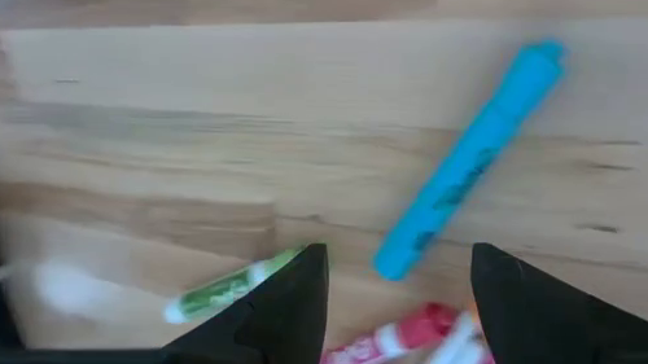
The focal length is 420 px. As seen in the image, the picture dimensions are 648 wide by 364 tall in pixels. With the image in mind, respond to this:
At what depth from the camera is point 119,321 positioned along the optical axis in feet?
1.095

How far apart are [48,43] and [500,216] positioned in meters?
0.269

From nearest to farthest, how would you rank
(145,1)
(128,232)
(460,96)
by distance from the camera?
(460,96) → (145,1) → (128,232)

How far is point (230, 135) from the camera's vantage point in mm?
226

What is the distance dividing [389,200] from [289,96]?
2.69 inches

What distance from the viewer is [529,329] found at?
0.241ft

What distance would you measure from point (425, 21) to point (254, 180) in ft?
0.390

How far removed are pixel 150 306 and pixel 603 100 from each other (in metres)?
0.303

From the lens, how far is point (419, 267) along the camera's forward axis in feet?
0.672

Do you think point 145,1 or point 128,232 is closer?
point 145,1

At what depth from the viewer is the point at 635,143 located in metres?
0.147

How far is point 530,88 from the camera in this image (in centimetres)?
14.3

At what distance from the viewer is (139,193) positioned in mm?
273

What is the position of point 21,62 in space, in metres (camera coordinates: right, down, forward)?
(-0.186, -0.074, 0.275)

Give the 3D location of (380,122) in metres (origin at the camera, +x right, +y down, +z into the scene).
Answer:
(0.026, -0.027, 0.188)

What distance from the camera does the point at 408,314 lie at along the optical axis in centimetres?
21.6

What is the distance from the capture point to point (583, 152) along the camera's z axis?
0.156 metres

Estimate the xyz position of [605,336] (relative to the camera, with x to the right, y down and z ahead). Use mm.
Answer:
(41, 22, 57)

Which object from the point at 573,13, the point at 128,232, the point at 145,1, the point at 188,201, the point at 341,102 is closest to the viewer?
the point at 573,13

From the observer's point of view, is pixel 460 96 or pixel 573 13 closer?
pixel 573 13

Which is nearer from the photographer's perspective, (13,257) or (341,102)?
(341,102)

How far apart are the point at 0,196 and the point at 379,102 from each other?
31.5cm
